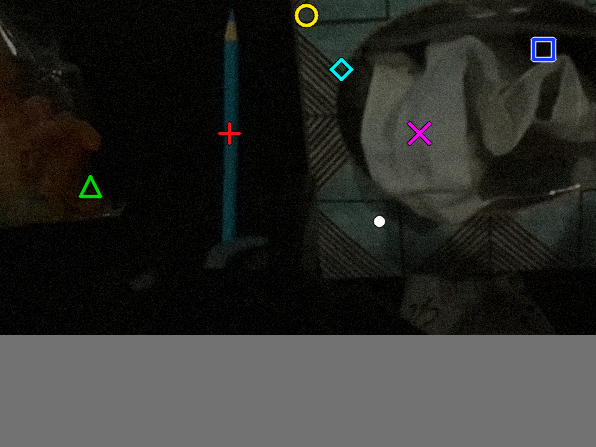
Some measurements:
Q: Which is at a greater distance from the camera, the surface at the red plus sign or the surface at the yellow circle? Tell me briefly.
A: The surface at the red plus sign, by depth.
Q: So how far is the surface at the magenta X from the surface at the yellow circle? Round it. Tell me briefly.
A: Roughly 5 cm.
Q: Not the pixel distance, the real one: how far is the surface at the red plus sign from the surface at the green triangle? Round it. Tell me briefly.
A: Approximately 8 cm.
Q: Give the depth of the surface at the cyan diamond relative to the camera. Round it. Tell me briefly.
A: Maybe 18 cm.
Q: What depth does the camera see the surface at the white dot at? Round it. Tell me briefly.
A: Close to 20 cm.
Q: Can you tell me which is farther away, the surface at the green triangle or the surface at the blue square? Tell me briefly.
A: The surface at the green triangle is further.
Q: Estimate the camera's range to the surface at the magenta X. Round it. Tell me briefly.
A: The depth is 16 cm.
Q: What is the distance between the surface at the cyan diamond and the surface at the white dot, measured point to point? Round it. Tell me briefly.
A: Approximately 5 cm.
